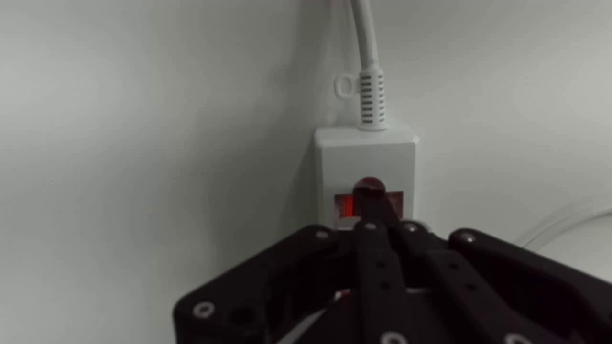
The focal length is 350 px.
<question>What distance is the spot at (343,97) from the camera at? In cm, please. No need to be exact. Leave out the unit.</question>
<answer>18</answer>
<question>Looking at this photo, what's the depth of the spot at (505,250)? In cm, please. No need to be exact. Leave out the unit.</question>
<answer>11</answer>
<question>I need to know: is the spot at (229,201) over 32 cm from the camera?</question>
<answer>No</answer>
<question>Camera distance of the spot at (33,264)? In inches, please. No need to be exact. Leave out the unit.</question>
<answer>9</answer>
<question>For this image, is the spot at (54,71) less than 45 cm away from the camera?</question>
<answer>Yes</answer>
